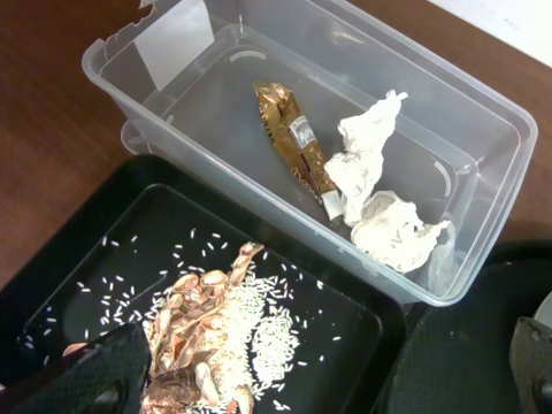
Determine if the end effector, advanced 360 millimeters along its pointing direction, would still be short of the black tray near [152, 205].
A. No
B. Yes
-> A.
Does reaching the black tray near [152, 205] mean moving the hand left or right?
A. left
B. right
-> A.
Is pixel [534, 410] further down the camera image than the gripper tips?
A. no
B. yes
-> B.
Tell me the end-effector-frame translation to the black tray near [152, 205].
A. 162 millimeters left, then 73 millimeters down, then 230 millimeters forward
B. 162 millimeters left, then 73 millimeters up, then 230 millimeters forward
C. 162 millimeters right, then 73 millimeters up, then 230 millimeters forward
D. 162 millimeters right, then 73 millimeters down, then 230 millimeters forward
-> A.
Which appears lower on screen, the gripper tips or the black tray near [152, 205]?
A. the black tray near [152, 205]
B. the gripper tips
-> B.
